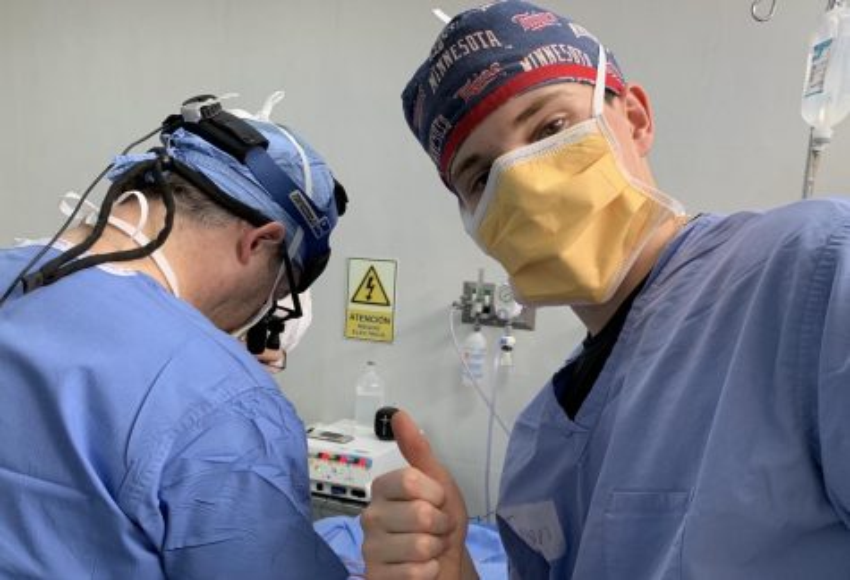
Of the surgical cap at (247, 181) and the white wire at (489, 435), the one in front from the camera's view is the surgical cap.
